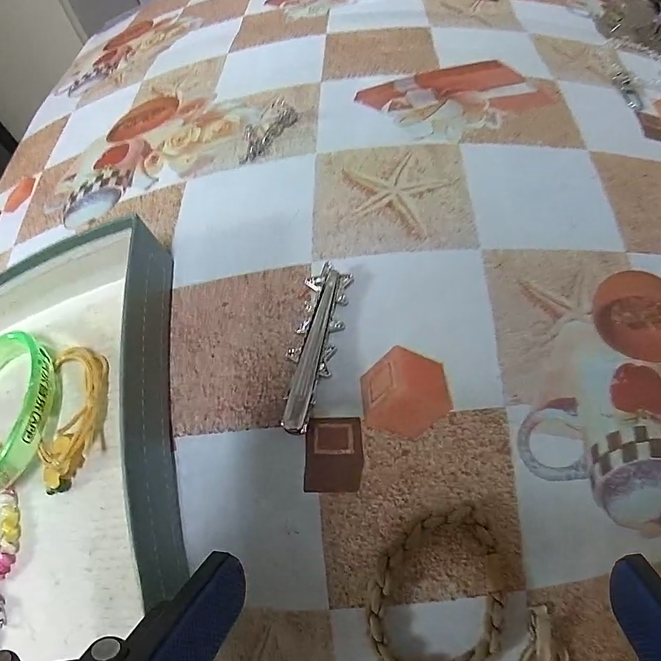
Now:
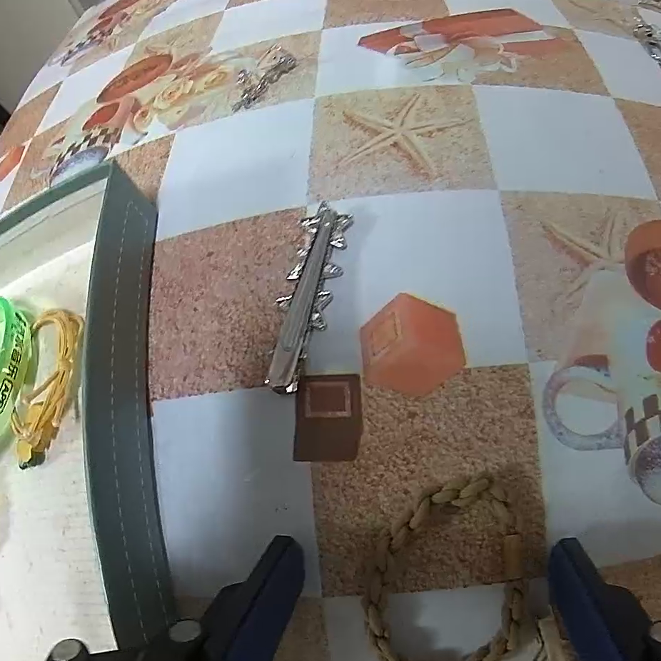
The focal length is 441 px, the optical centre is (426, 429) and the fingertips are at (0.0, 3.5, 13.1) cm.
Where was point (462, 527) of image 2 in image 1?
[449, 548]
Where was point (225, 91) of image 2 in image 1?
[232, 142]
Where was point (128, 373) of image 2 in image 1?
[156, 413]
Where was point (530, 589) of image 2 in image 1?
[509, 600]
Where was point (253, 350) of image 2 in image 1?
[267, 395]
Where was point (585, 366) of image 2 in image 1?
[556, 408]
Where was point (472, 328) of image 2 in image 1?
[456, 376]
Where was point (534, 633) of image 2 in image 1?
[517, 638]
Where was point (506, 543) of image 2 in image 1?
[487, 561]
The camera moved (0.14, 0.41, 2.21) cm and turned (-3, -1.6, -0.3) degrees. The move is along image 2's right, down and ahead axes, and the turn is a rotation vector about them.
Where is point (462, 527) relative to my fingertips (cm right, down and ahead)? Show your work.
In image 1: (449, 548)
Lens distortion: small
With the camera's turn undone = (449, 548) rotated by (3, 1.6, 0.3) degrees = (460, 524)
Parallax in y = 524 − 527 = -3 px, too small to triangulate
Depth by eye ≈ 12.3 cm
Right of the camera = (x − centre x) × depth / focal length = (462 − 426) × 12.3 / 441 = 1.0 cm
Down from the camera = (y − centre y) × depth / focal length = (527 − 429) × 12.3 / 441 = 2.7 cm
Offset = (right, down, depth) − fingertips = (1.0, 2.7, 12.3) − (0.0, 3.5, 13.1) = (1.0, -0.8, -0.8) cm
Between the fingers? yes
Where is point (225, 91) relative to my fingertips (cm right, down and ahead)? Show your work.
In image 1: (232, 142)
Lens distortion: too large to triangulate
Depth by eye ≈ 14.4 cm
Right of the camera ≈ -9.3 cm
Down from the camera ≈ -15.7 cm
Offset = (right, down, depth) − fingertips = (-9.3, -15.7, 14.4) − (0.0, 3.5, 13.1) = (-9.3, -19.2, 1.3) cm
Between the fingers? no
